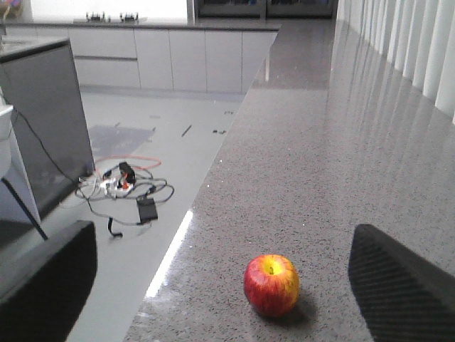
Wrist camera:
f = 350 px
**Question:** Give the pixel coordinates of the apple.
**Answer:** column 271, row 283

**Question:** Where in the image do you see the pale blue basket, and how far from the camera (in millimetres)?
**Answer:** No pale blue basket visible.

